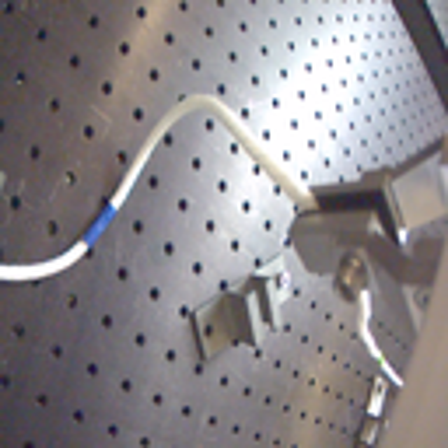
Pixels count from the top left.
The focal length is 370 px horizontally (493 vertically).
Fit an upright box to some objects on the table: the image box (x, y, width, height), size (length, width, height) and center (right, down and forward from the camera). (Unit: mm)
- metal bracket: [192, 256, 98, 104]; [90, 37, 29]; [23, 48, 267] mm

